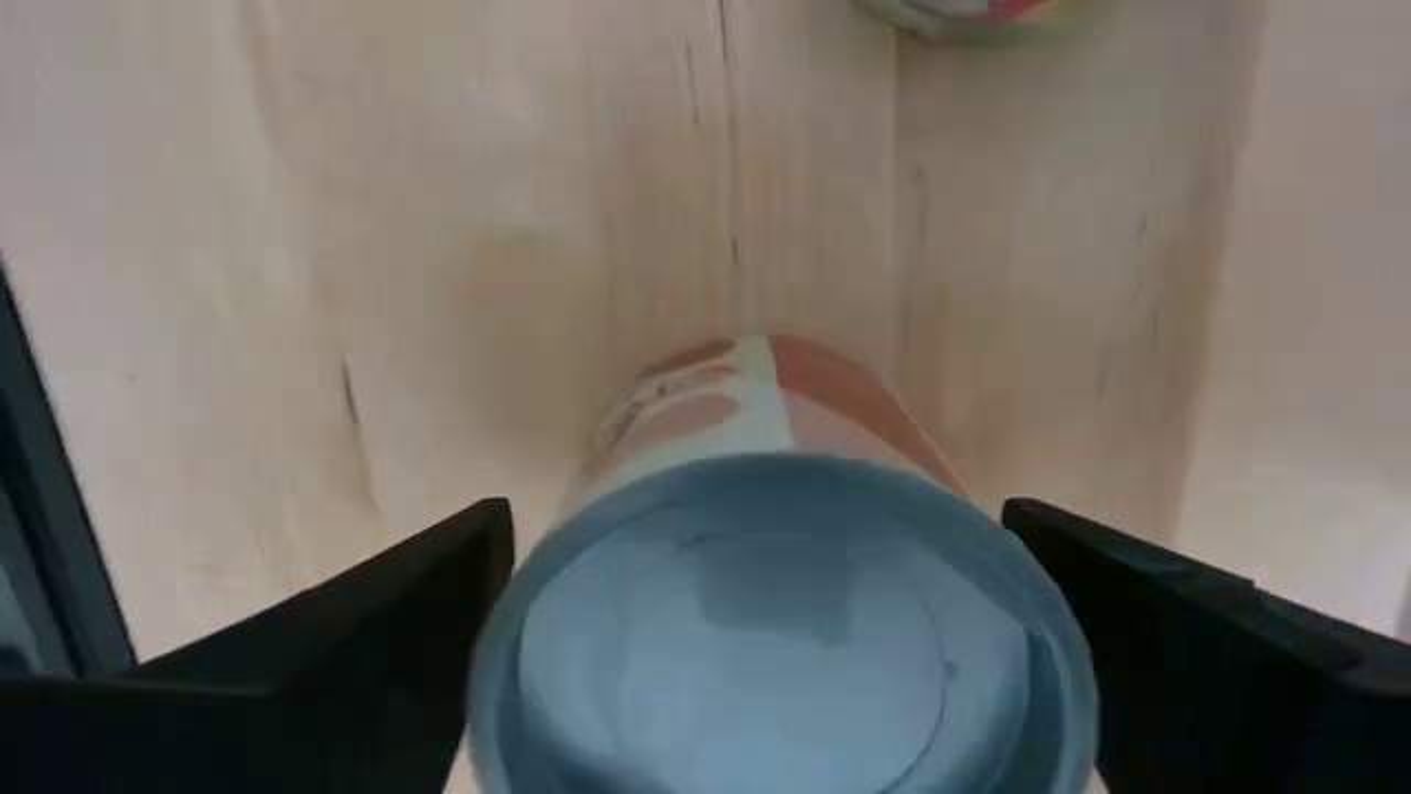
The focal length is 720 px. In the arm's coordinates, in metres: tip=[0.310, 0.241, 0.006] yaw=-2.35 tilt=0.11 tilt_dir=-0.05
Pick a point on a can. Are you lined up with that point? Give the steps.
Can: pixel (781, 629)
Going straight down, the gripper lands at: (769, 523)
Offset right in the image ≈ 0.001 m
Offset up in the image ≈ 0.006 m, ignoring height (the point only appears below the landing spot because of the viewpoint)
Image right, in the arm's axes = (cos(yaw), sin(yaw)) = (cos(-2.35), sin(-2.35)) = (-0.703, -0.711)
Image up, in the arm's axes = (-sin(yaw), cos(yaw)) = (0.711, -0.703)
Move = offset right · image right + offset up · image up = 0.001 · (-0.703, -0.711) + 0.006 · (0.711, -0.703) = (0.004, -0.005) m
New position = tip + move = (0.310, 0.241) + (0.004, -0.005) = (0.314, 0.236) m
Distance to move = √(0.004² + (-0.005)²) = 0.006 m
Lined up (within 0.02 m)? 0.006 < 0.02, so yes
